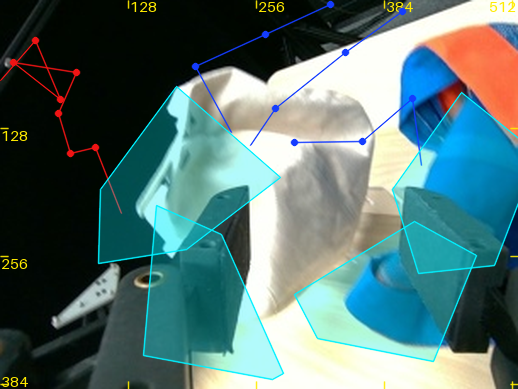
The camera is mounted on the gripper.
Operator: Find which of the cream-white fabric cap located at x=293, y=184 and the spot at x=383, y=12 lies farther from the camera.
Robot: the spot at x=383, y=12
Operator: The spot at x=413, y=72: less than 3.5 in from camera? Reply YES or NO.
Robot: NO
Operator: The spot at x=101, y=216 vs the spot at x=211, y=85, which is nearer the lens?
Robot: the spot at x=211, y=85
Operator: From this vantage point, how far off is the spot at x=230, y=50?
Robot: 62 in
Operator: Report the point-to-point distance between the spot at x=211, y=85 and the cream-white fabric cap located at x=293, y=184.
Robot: 3 in
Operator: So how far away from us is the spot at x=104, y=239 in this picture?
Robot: 52 in
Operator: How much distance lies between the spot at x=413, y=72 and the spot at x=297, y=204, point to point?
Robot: 4 in
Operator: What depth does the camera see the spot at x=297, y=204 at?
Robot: 10 in
